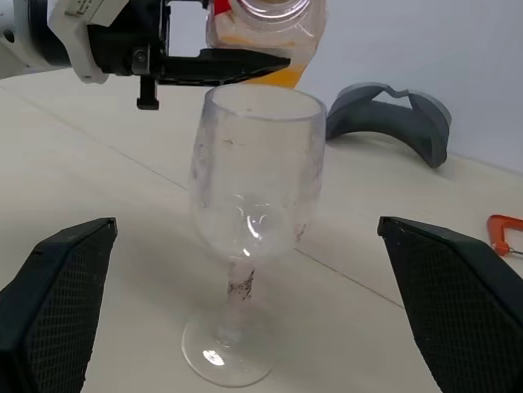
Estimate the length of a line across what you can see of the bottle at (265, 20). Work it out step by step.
True size ≈ 6.2 cm
Edge pixels: (208, 20), (325, 20)
Size in pixels = 325 − 208 = 117 px
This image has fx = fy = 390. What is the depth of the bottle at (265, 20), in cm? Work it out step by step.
Depth = focal length × true size ÷ size in pixels = 390 × 6.2 ÷ 117 = 20.7 cm
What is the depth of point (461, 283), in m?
0.071
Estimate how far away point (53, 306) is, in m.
0.065
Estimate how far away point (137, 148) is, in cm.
50.5
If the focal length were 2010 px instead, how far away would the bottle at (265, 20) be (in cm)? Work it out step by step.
Depth = focal length × true size ÷ size in pixels = 2010 × 6.2 ÷ 117 = 106.5 cm
